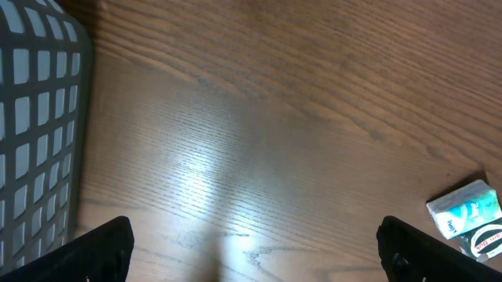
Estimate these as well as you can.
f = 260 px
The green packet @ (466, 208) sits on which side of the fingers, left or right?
Right
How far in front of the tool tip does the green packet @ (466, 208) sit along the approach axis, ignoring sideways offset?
0.183 metres
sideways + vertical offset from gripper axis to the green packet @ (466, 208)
Right 0.276 metres / down 0.148 metres
